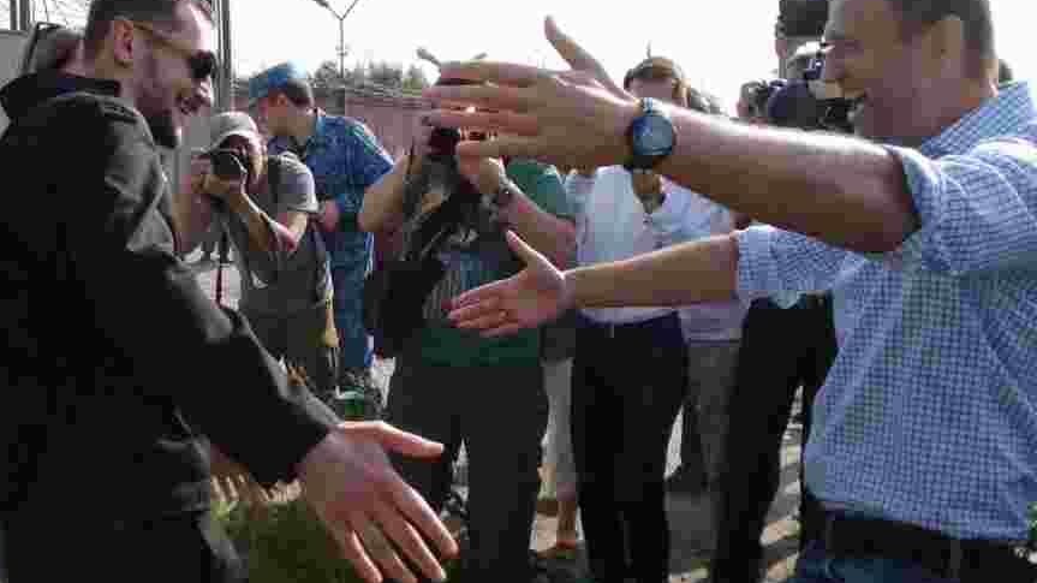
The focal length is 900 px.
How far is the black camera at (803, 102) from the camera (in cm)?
326.4
